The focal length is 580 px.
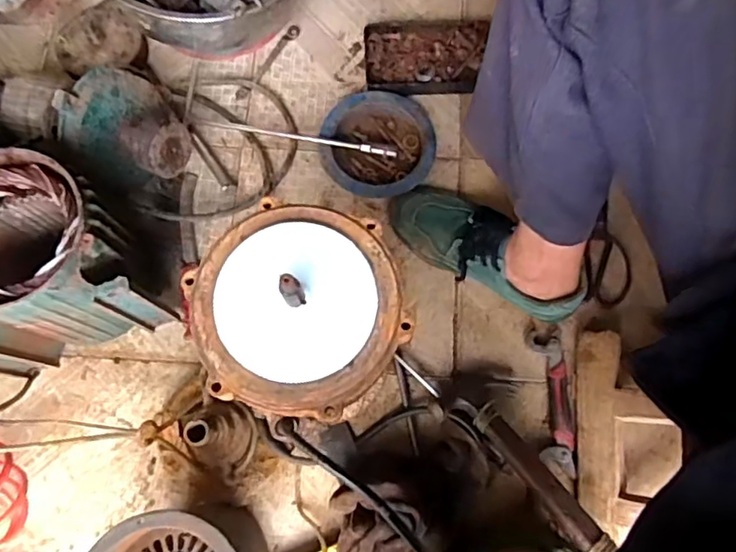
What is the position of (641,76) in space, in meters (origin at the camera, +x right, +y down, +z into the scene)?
(0.178, -0.130, 0.379)

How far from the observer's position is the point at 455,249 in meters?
0.69

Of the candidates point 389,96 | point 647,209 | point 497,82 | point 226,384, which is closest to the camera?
point 226,384

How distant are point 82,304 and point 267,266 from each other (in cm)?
30.6

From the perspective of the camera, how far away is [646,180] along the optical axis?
0.43 metres

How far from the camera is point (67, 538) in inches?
26.65

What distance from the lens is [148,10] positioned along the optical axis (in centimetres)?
70.7

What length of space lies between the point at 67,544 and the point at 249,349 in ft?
1.53

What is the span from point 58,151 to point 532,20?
1.720 ft

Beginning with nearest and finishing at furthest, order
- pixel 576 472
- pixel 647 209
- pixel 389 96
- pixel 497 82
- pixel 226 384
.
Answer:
pixel 226 384, pixel 647 209, pixel 497 82, pixel 576 472, pixel 389 96

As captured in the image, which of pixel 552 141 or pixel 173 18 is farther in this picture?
pixel 173 18

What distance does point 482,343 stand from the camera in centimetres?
73.4

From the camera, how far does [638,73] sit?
1.241 feet

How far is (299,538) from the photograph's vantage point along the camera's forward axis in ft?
2.21

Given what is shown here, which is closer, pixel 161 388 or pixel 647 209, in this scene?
pixel 647 209

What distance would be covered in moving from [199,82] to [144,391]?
43.1 centimetres

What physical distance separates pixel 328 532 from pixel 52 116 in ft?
1.86

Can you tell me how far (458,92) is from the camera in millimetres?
835

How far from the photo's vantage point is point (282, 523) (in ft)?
2.25

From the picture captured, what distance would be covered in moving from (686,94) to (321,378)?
0.30 m

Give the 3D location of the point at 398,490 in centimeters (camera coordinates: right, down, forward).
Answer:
(3.1, 22.4, 60.3)

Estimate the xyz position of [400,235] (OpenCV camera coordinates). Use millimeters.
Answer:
(42, -52, 746)
